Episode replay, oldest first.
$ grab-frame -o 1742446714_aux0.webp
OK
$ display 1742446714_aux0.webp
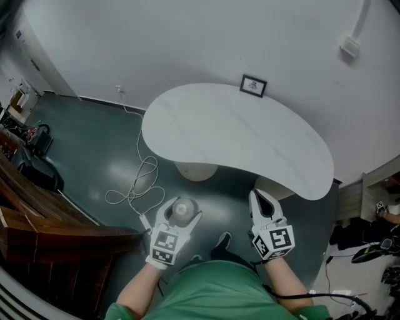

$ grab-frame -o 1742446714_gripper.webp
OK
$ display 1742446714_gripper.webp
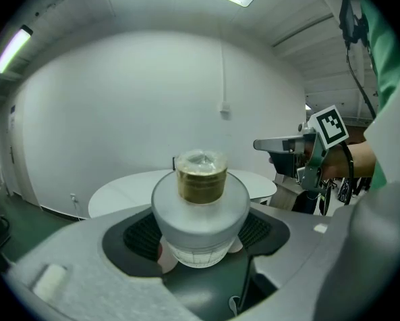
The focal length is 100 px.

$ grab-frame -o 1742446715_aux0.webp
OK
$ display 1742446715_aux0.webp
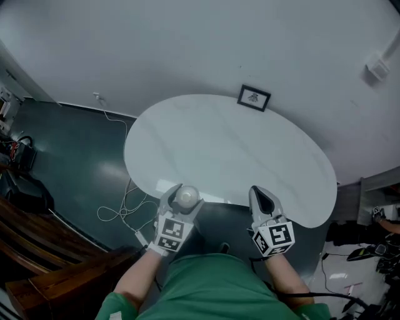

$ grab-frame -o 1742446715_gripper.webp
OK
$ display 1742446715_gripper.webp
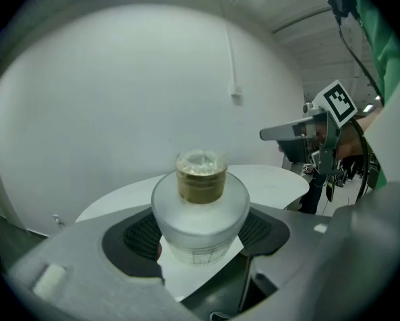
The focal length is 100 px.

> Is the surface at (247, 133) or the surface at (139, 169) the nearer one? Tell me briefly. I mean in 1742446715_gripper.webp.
That's the surface at (139, 169).
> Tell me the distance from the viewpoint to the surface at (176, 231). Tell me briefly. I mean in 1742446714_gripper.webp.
Approximately 5.2 centimeters.
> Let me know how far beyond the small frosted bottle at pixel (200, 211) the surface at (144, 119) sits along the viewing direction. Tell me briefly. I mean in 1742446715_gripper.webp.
About 47.5 centimeters.
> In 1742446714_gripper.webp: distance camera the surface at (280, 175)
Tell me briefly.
Maybe 129.0 centimeters.
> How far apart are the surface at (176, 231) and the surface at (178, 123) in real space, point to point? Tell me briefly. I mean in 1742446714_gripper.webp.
Around 89.5 centimeters, point to point.
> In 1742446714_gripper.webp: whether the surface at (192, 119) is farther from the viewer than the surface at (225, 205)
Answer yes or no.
yes
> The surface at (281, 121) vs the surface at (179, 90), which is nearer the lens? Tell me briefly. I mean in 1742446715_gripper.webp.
The surface at (179, 90), I think.
